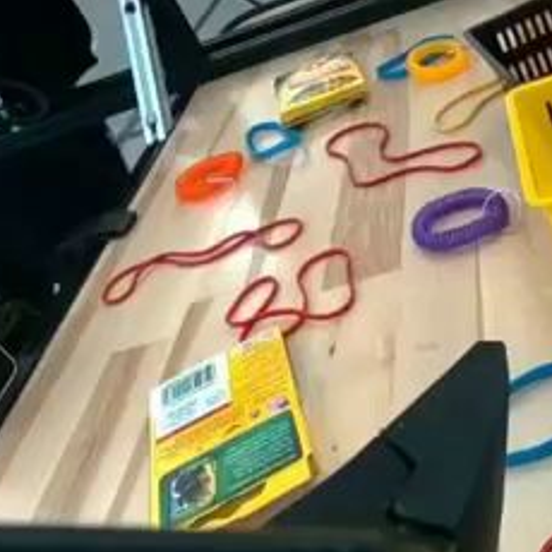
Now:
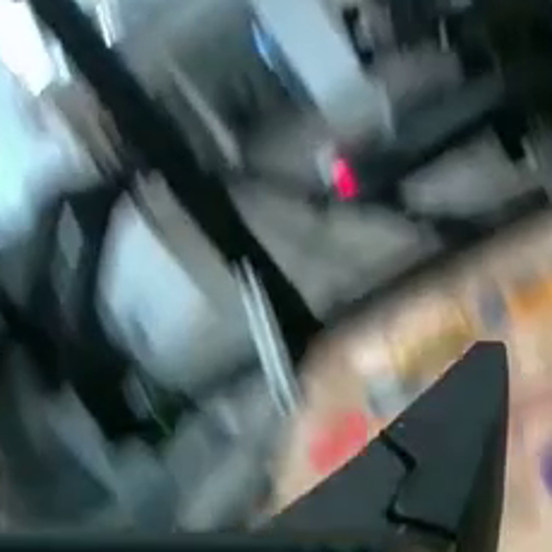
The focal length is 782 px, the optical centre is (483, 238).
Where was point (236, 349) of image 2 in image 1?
[110, 71]
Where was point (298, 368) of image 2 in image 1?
[176, 100]
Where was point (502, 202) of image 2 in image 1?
out of view
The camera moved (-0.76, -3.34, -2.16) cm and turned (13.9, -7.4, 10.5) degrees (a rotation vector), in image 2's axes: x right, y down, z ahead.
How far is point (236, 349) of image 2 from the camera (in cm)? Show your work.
Match in image 1: (110, 71)
Lens distortion: small
Corrected for the turn = (110, 71) rotated by (-13.9, 7.4, -10.5) degrees = (225, 323)
Parallax in y = 323 - 349 = -26 px
Pixels from centre = 323 - 238 = 85 px
Depth = (focal length * move down - pixels from centre * move ahead) / parallax = (782 * (-3.34) - 85 * (-2.16)) / (-26) = (-2611.88 - (-183.6)) / (-26) = -2428.28 / (-26) = 93.4 cm
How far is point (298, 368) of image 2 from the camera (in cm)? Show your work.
Match in image 1: (176, 100)
Lens distortion: small
Corrected for the turn = (176, 100) rotated by (-13.9, 7.4, -10.5) degrees = (287, 339)
Parallax in y = 339 - 368 = -29 px
Pixels from centre = 339 - 238 = 101 px
Depth = (focal length * move down - pixels from centre * move ahead) / parallax = (782 * (-3.34) - 101 * (-2.16)) / (-29) = (-2611.88 - (-218.16)) / (-29) = -2393.72 / (-29) = 82.5 cm
